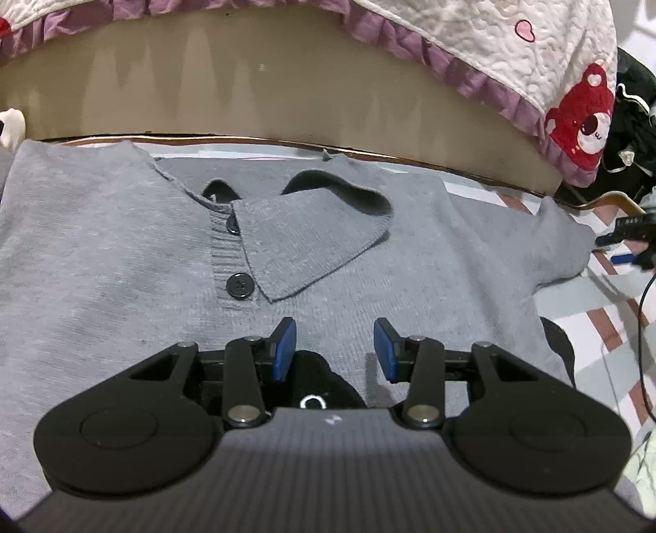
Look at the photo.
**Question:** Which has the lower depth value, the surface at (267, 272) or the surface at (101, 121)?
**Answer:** the surface at (267, 272)

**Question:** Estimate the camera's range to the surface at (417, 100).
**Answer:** 39.5cm

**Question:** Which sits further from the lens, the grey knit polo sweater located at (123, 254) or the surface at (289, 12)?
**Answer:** the surface at (289, 12)

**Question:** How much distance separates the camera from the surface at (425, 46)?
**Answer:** 33.2cm

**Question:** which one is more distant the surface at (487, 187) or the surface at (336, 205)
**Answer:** the surface at (487, 187)

